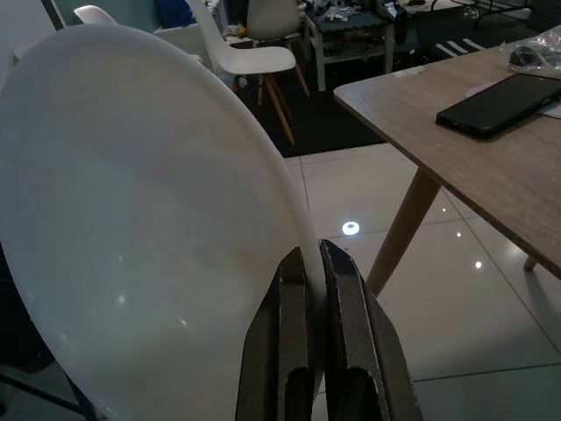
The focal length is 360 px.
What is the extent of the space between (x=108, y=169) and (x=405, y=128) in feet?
1.23

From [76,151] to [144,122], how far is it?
34 millimetres

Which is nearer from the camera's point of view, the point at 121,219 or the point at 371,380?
the point at 371,380

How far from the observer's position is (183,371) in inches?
5.63

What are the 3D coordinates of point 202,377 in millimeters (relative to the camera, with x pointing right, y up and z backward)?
(-31, -63, -139)

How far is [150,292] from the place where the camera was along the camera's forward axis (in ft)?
0.50

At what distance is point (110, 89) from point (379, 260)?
682mm

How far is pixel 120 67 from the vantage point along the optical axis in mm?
97

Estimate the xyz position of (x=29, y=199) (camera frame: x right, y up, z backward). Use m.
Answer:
(-0.096, 0.005, -0.137)

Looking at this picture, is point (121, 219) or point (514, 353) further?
point (514, 353)

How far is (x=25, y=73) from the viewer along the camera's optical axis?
102 mm

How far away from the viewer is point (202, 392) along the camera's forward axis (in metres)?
0.14

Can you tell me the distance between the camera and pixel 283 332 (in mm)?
69

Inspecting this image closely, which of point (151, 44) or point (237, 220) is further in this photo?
point (237, 220)

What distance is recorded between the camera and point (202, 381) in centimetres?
13.8

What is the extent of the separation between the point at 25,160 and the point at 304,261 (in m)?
0.11

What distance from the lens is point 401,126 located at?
17.31 inches

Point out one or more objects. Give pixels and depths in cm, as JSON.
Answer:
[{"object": "round white plate", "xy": [132, 228], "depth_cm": 14.9}]
